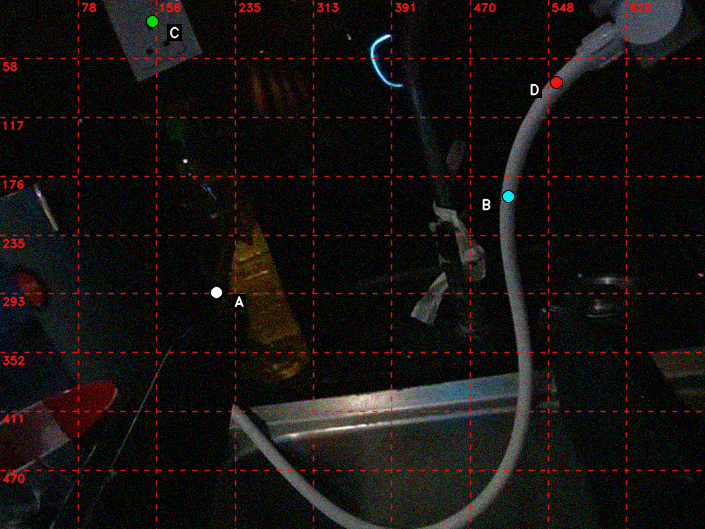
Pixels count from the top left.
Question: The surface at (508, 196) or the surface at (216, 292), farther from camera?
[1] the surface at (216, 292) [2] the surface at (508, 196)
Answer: 1

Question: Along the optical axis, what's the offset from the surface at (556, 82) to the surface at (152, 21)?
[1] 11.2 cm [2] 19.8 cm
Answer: 2

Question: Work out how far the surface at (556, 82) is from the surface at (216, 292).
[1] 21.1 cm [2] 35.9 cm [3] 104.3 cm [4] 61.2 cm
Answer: 2

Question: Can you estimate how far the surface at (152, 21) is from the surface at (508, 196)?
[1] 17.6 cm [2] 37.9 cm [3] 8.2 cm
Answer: 2

